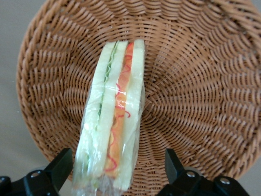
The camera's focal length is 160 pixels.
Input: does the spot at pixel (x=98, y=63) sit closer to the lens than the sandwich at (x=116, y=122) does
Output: no
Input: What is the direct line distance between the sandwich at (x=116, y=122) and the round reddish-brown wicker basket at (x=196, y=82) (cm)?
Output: Just about 12.3 cm.
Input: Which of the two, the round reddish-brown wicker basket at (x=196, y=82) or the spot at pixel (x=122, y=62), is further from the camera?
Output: My answer is the round reddish-brown wicker basket at (x=196, y=82).
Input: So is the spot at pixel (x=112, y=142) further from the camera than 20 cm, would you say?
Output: no
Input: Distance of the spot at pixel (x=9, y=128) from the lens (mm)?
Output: About 279 mm from the camera.
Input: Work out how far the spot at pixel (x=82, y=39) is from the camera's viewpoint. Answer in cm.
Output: It's roughly 20.2 cm from the lens.
